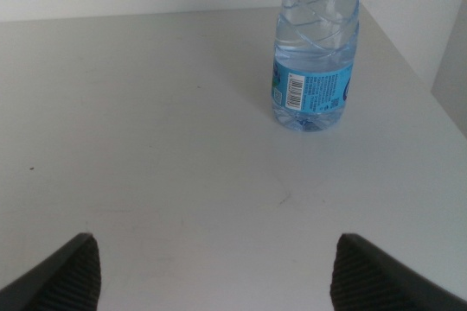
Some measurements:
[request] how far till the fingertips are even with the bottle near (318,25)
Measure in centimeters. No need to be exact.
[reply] roughly 21 centimeters
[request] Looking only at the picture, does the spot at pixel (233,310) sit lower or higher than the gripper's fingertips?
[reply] lower
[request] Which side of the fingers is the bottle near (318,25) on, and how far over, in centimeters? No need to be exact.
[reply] right: 9 centimeters
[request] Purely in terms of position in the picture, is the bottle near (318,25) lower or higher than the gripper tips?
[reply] higher
